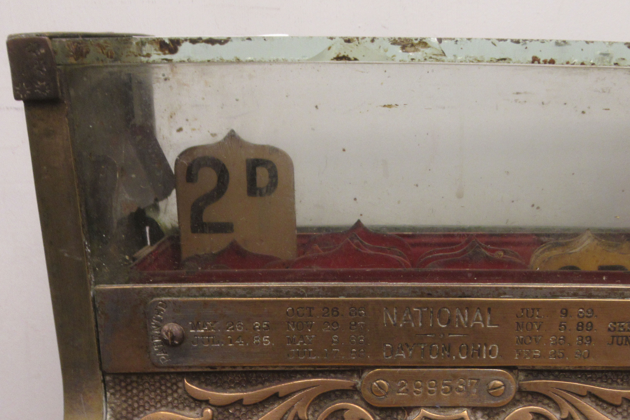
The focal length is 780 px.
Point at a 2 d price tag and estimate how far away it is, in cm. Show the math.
Position in the image: (235, 198)
Edge pixels: (175, 172), (295, 223)
Size in the image = √((295 - 175)² + (223 - 172)²) = 130 px
Physical size ≈ 4.7 cm
Depth = focal length · physical size / size in the image = 780 · 4.7 / 130 = 28.2 cm
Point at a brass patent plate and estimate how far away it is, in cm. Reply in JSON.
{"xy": [438, 334], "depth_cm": 28.2}
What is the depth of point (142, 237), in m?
0.284
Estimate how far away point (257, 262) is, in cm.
28.2
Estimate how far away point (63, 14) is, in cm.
35.8
